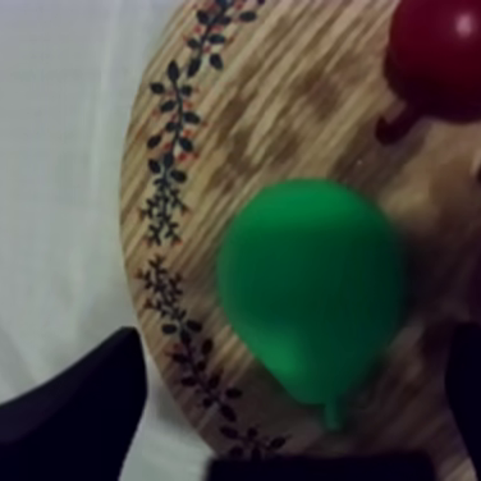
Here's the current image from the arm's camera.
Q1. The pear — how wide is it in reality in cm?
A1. 6.8

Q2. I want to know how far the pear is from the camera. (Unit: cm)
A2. 15.4

